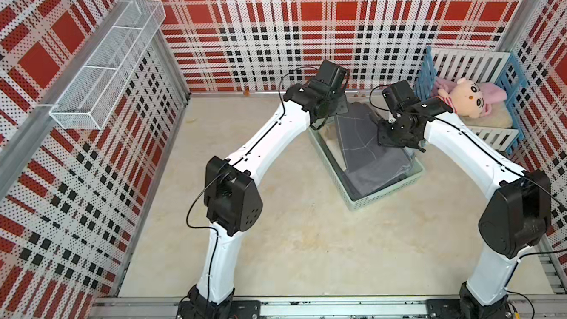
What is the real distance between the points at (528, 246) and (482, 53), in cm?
75.2
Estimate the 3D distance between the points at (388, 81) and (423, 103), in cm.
65.5
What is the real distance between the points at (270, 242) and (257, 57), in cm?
65.8
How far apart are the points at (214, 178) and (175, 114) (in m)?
0.805
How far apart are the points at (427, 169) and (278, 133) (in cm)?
52.6
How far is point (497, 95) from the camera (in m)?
1.045
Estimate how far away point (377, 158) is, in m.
0.882
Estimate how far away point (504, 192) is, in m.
0.469
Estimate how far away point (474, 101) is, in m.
0.985
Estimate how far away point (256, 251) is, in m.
0.855
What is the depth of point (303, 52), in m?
1.161
